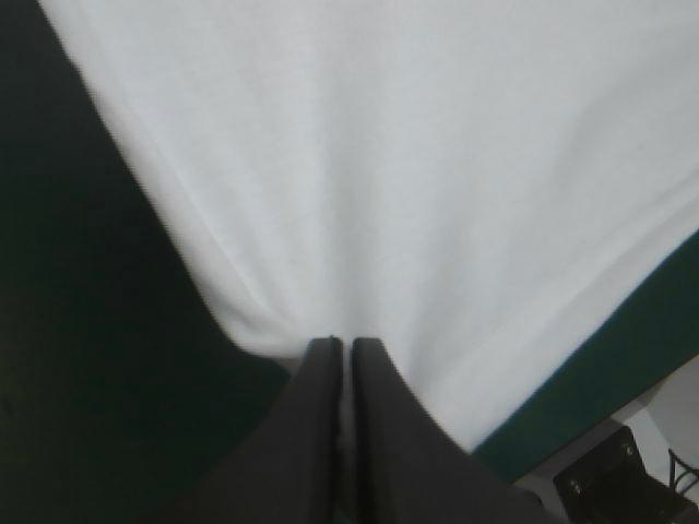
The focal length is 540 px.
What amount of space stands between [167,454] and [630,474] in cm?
30.8

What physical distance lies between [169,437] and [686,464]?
1.292ft

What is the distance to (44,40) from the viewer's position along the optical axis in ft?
0.666

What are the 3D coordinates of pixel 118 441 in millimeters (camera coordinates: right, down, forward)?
(-93, 85, 224)

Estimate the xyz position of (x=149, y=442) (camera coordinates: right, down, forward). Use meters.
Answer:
(-0.082, 0.087, 0.228)

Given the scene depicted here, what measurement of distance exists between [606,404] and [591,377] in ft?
0.067

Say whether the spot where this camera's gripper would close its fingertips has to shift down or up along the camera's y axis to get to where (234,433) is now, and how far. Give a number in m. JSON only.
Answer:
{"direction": "down", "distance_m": 0.057}

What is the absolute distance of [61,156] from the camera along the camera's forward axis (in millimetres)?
209

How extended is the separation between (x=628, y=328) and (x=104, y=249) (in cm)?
27.4

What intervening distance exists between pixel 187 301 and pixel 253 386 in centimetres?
4.9

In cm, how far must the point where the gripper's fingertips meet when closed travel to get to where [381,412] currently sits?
3.5

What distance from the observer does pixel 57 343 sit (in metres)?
0.215

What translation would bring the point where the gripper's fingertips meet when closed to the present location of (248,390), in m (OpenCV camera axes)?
(-0.045, 0.038, 0.121)

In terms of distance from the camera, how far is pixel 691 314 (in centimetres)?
32.0

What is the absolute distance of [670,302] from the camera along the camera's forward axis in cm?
31.4

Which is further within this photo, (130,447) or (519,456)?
(519,456)

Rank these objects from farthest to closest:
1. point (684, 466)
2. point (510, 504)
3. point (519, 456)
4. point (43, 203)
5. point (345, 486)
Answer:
point (684, 466) → point (519, 456) → point (43, 203) → point (345, 486) → point (510, 504)

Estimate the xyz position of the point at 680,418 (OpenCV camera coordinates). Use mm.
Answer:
(248, 136, 404)

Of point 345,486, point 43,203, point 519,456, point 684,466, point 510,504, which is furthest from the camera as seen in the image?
point 684,466

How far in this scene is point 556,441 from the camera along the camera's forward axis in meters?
0.297

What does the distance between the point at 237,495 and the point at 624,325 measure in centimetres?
29.5

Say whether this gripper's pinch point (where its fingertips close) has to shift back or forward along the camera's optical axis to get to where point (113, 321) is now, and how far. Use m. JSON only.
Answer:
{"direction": "forward", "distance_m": 0.101}

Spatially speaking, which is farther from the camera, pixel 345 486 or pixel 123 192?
pixel 123 192

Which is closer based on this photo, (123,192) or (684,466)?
(123,192)

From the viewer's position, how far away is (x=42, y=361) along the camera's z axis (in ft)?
0.700

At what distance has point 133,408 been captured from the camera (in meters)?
0.225

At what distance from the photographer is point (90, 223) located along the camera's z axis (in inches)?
8.45
